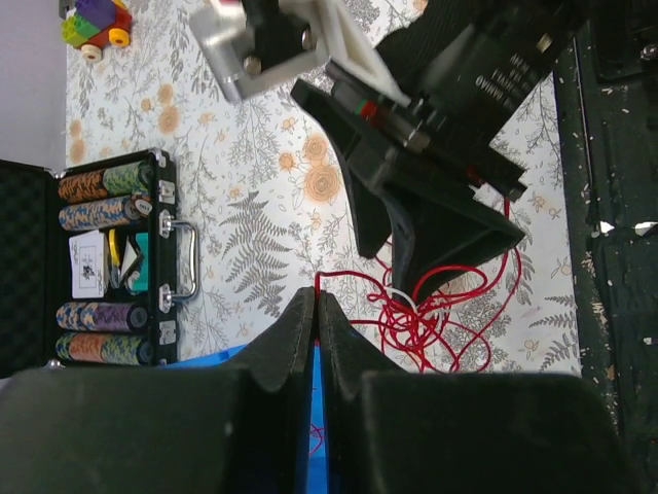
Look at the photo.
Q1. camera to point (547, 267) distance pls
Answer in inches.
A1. 14.0 inches

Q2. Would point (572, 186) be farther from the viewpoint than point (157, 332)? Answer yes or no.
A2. No

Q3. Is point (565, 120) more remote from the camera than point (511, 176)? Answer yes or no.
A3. Yes

